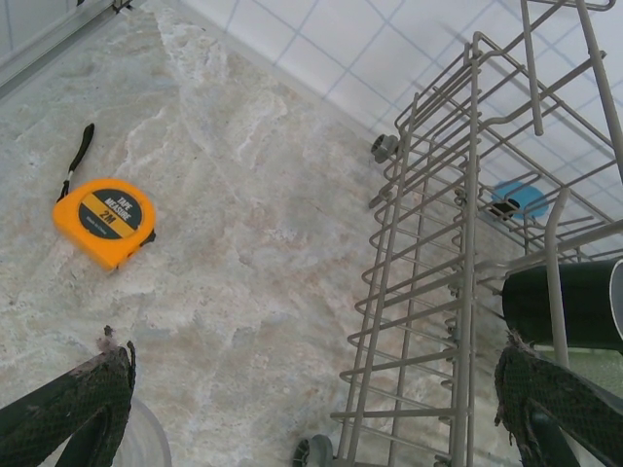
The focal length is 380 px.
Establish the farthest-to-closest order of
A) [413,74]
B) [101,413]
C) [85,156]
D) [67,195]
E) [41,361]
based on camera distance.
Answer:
1. [413,74]
2. [85,156]
3. [67,195]
4. [41,361]
5. [101,413]

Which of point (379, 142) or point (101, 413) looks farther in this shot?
point (379, 142)

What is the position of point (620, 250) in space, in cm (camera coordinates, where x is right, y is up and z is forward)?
(44.3, -2.2, 53.9)

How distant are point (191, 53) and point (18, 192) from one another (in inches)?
8.73

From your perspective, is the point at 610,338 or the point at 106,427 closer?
the point at 106,427

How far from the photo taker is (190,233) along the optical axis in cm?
31.5

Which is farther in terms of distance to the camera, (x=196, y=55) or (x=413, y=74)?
(x=413, y=74)

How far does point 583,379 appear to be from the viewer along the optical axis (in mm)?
72

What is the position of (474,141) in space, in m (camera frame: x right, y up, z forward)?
(0.117, 0.067, 0.271)

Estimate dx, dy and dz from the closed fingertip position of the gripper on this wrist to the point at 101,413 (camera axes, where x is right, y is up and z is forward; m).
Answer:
(-0.047, -0.006, -0.013)

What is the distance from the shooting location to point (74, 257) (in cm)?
26.6

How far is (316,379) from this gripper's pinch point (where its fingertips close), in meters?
0.23

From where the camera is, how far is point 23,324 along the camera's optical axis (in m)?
0.24

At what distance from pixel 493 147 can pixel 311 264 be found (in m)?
0.28

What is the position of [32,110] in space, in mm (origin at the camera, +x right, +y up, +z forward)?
(-217, 98, 295)

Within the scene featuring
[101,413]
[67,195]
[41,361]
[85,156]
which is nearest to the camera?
[101,413]

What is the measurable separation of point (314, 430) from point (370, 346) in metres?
0.09

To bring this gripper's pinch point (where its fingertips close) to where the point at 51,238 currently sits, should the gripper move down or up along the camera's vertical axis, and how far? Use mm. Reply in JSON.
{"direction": "up", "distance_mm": 30}

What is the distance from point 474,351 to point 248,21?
44.2cm

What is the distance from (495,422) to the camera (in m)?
0.38

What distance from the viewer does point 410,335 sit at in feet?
1.21

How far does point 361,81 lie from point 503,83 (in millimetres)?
159

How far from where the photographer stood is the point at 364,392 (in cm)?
24.1

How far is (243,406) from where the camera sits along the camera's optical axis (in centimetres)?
27.9

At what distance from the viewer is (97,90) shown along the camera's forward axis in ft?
1.08

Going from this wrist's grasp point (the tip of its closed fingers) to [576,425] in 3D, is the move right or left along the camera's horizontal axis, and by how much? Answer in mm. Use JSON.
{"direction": "right", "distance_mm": 47}

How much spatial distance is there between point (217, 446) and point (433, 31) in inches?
16.94
